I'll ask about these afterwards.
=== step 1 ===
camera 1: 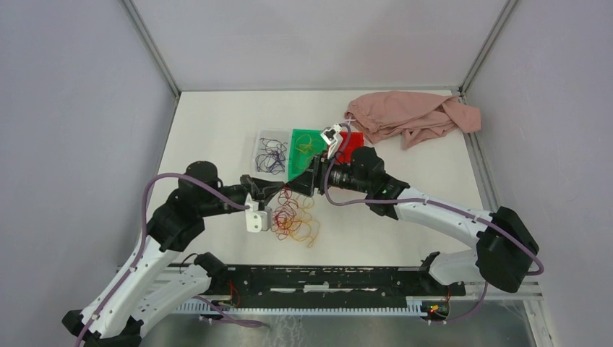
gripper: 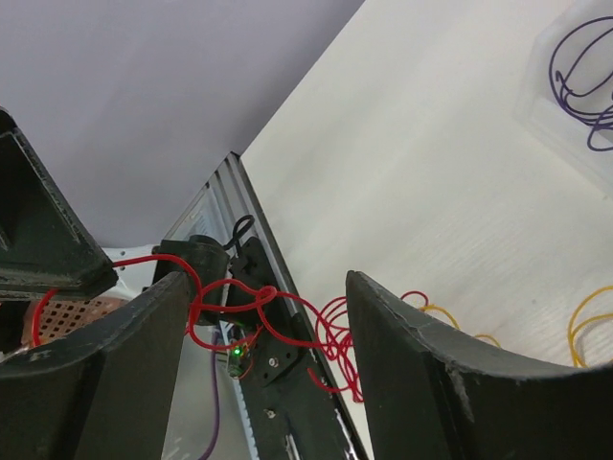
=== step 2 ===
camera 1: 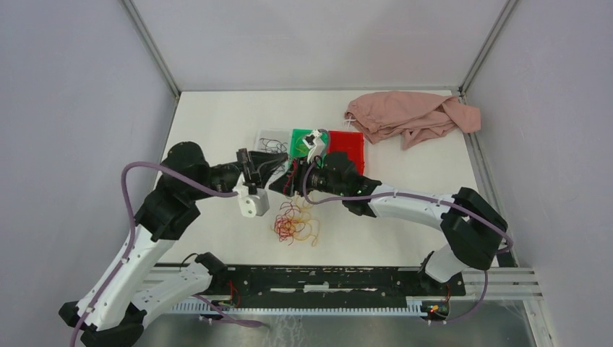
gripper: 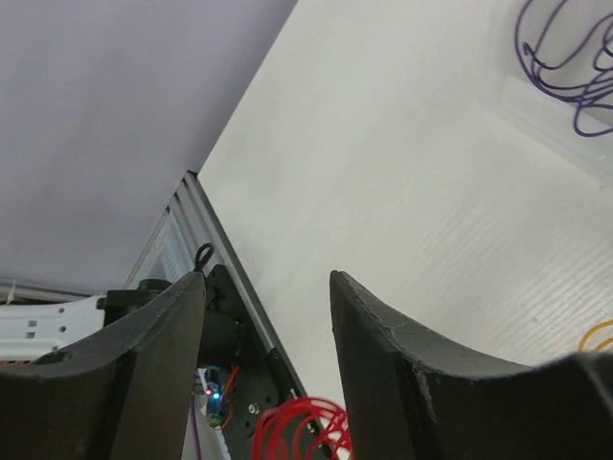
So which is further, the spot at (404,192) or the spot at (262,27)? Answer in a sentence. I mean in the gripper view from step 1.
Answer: Checking the spot at (404,192) against the spot at (262,27), the farther from the camera turns out to be the spot at (262,27).
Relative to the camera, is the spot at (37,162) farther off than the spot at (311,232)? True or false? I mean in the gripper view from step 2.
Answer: true
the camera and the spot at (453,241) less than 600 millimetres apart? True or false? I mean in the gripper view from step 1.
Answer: true
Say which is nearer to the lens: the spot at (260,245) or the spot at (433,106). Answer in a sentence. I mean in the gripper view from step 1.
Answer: Checking the spot at (260,245) against the spot at (433,106), the one with less depth is the spot at (433,106).
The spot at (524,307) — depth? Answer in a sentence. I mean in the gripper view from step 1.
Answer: Measured from the camera, the spot at (524,307) is 319 millimetres away.
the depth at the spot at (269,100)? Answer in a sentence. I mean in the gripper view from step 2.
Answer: In camera coordinates, the spot at (269,100) has a depth of 533 millimetres.
